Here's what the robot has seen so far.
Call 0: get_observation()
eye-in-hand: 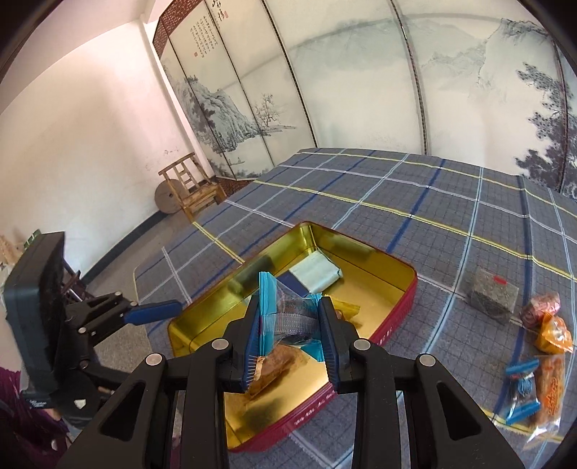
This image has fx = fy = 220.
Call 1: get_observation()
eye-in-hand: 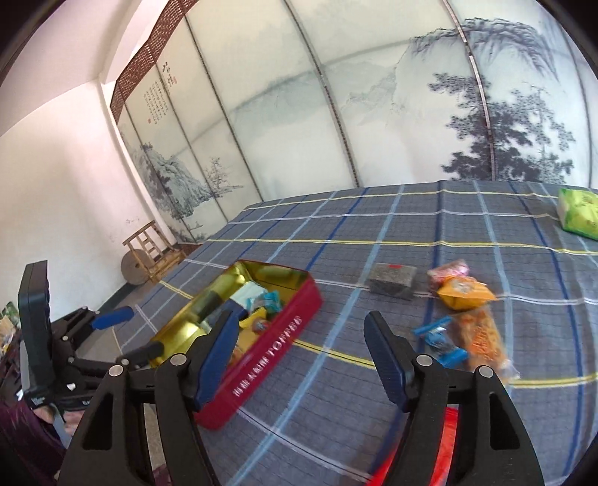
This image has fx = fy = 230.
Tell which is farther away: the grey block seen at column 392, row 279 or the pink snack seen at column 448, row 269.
grey block
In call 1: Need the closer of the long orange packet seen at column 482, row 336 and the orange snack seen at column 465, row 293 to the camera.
long orange packet
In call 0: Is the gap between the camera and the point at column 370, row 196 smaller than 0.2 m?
nope
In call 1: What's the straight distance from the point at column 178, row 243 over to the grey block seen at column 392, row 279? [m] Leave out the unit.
2.314
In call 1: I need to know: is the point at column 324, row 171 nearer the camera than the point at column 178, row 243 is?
yep
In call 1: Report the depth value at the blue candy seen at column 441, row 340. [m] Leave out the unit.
0.176
